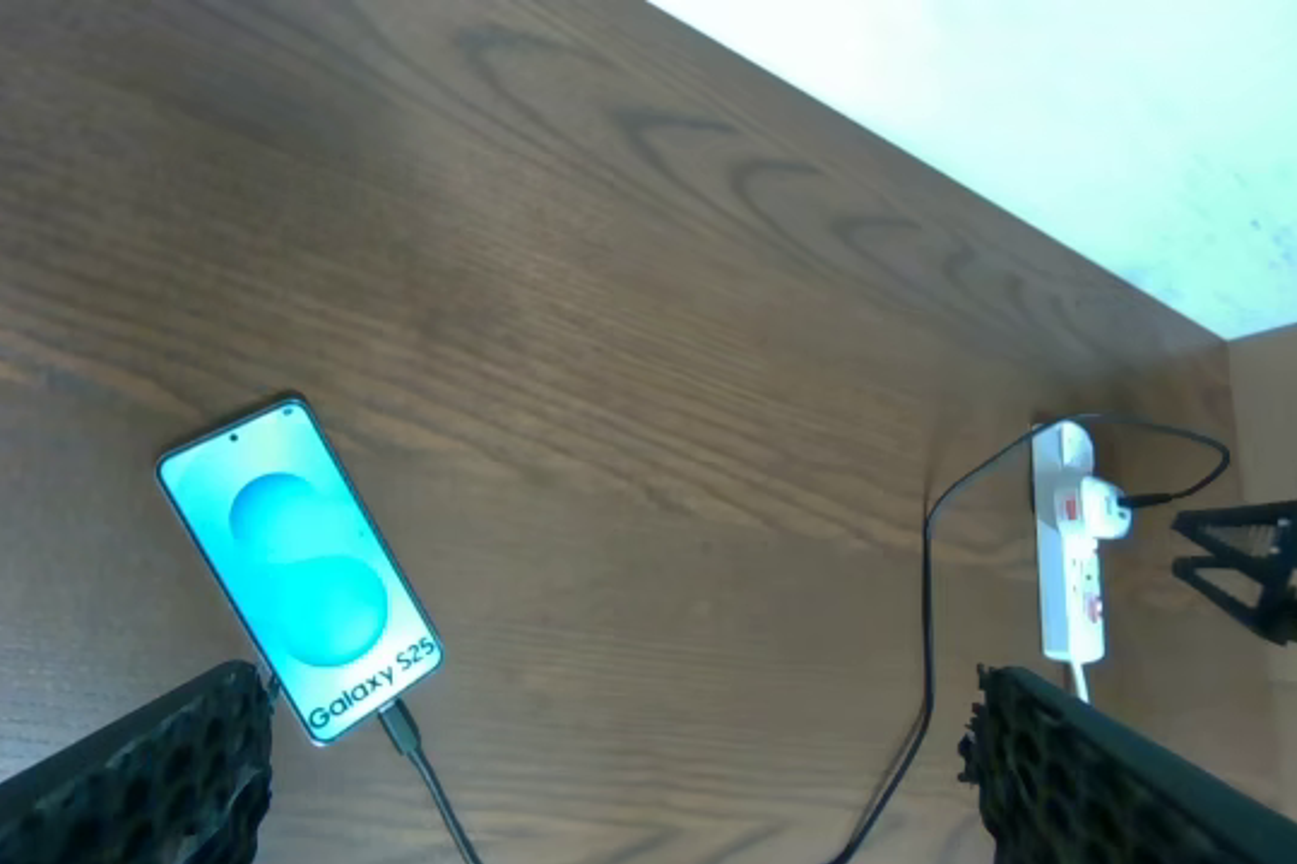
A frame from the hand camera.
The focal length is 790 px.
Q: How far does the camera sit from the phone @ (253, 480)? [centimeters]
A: 34.7 cm.
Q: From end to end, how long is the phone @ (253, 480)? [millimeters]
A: 145 mm.
